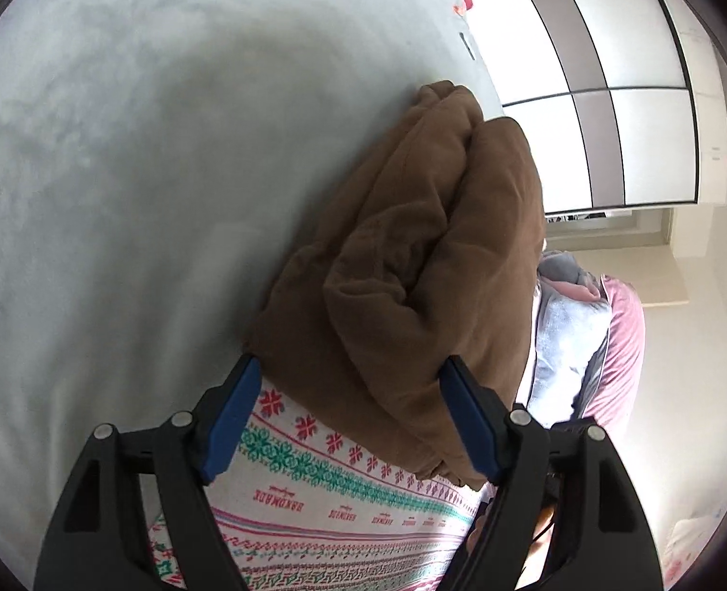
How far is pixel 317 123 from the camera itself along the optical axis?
15.1 centimetres

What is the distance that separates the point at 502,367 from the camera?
6.21 inches

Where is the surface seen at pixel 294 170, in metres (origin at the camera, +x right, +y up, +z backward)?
(-0.035, 0.064, -0.139)

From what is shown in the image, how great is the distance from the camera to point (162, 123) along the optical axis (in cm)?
8.3

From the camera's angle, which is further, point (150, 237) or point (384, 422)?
point (384, 422)

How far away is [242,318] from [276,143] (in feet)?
0.288

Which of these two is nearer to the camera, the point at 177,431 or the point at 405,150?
the point at 177,431

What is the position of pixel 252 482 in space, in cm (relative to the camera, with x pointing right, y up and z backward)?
(-5.2, -9.1, -11.4)

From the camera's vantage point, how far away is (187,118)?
9.2cm

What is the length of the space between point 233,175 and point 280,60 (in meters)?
0.086

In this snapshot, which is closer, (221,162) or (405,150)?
(221,162)

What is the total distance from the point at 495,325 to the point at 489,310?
0.012 metres

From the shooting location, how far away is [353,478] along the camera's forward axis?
167 mm

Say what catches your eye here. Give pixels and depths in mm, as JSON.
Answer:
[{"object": "grey bedspread", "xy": [122, 199], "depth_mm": 76}]

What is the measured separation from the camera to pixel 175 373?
9.4 cm

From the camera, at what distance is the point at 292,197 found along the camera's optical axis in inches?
5.45

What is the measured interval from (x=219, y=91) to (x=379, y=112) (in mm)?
134

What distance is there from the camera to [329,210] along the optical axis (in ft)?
0.485
